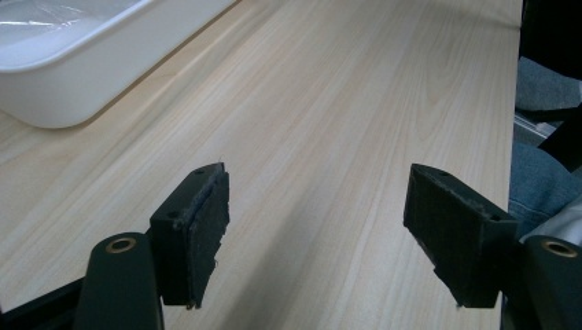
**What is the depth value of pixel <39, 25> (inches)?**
7.9 inches

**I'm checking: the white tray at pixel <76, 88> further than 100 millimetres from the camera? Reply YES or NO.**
YES

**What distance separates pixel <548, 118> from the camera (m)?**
1.216 metres

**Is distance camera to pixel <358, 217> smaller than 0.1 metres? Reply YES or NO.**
NO

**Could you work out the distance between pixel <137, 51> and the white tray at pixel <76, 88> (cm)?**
4.0 centimetres

